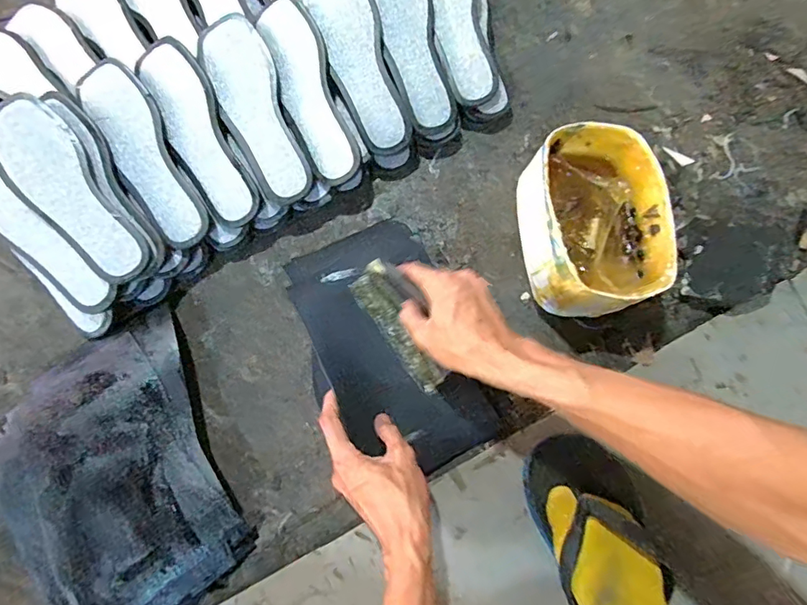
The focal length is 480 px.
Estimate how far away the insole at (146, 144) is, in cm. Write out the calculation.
Edge pixels: (96, 68), (197, 243)
Physical span ≈ 24.2 cm
Span in pixels = sqrt((197 - 96)^2 + (243 - 68)^2) = 202 px
Depth = focal length * physical span / span in pixels = 480 * 24.2 / 202 = 57.5 cm
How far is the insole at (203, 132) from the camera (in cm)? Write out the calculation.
Edge pixels: (157, 45), (243, 226)
Physical span ≈ 24.2 cm
Span in pixels = sqrt((243 - 157)^2 + (226 - 45)^2) = 200 px
Depth = focal length * physical span / span in pixels = 480 * 24.2 / 200 = 58.1 cm
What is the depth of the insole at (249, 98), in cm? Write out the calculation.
Edge pixels: (220, 19), (292, 204)
Physical span ≈ 24.2 cm
Span in pixels = sqrt((292 - 220)^2 + (204 - 19)^2) = 199 px
Depth = focal length * physical span / span in pixels = 480 * 24.2 / 199 = 58.4 cm
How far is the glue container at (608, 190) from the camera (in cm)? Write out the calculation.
Edge pixels: (596, 121), (596, 317)
Physical span ≈ 22.5 cm
Span in pixels = 317 - 121 = 196 px
Depth = focal length * physical span / span in pixels = 480 * 22.5 / 196 = 55.1 cm
